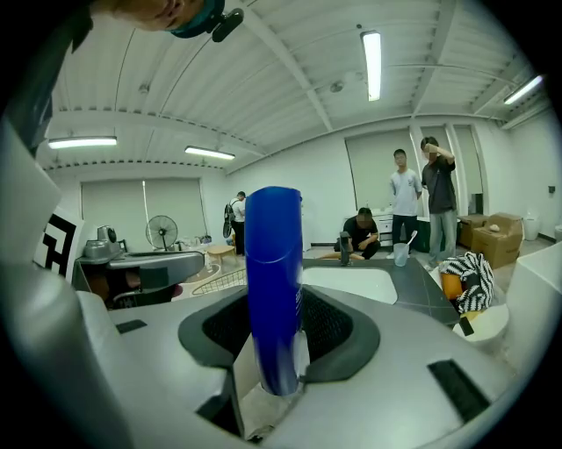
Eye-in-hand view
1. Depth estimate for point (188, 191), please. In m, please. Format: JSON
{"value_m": 3.558}
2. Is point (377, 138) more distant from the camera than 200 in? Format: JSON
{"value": false}
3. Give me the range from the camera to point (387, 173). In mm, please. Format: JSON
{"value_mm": 2170}
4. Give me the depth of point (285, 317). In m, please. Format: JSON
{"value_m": 0.074}
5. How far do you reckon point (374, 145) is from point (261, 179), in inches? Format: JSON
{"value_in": 119.5}
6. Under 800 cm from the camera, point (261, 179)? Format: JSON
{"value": true}
